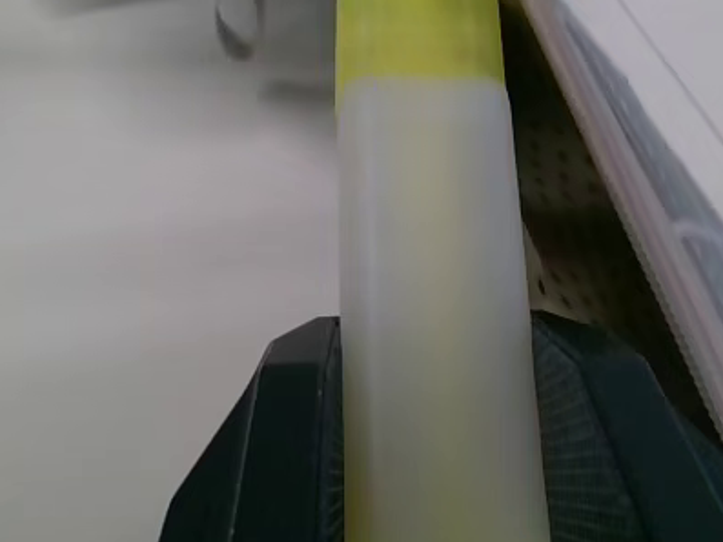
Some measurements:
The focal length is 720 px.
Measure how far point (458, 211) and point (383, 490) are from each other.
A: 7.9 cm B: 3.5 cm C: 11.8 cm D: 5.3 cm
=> B: 3.5 cm
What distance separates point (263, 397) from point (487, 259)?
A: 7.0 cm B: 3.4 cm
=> B: 3.4 cm
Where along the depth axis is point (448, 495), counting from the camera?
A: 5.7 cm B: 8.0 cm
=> B: 8.0 cm
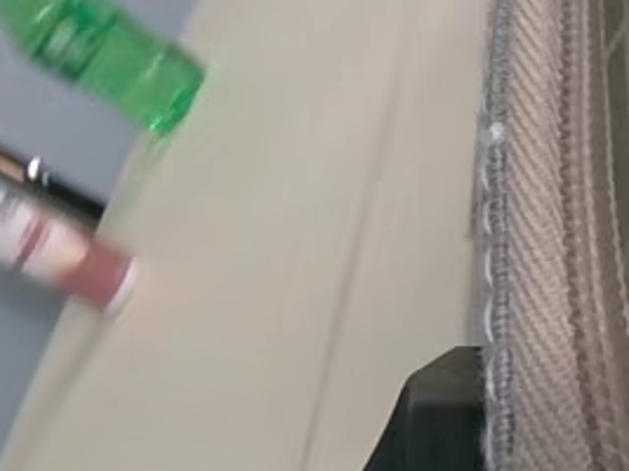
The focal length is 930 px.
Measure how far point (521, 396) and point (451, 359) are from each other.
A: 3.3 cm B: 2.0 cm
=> B: 2.0 cm
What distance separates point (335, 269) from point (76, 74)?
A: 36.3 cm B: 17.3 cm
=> A: 36.3 cm
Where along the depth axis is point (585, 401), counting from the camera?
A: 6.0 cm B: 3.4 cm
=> A: 6.0 cm
